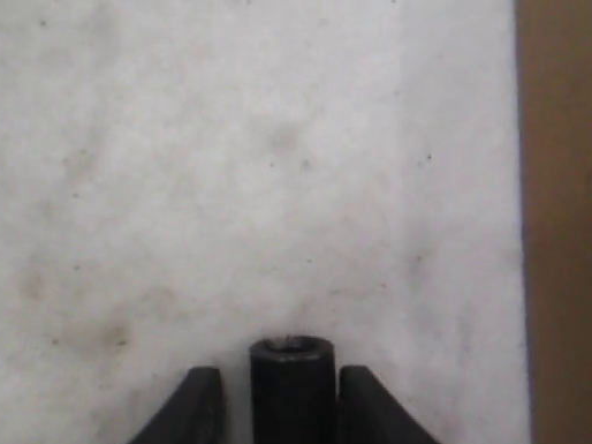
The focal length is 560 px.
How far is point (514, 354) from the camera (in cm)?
13.7
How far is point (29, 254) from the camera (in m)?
0.114
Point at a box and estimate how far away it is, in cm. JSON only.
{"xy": [585, 231], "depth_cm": 11.1}
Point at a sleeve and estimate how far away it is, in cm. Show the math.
Location: (294, 427)
Edges: (252, 431), (337, 426)
Apparent size = √((337 - 252)² + (431 - 426)²) = 85 px
Actual size ≈ 1.7 cm
Distance = focal length · actual size / apparent size = 560 · 1.7 / 85 = 11.2 cm
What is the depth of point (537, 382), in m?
0.134
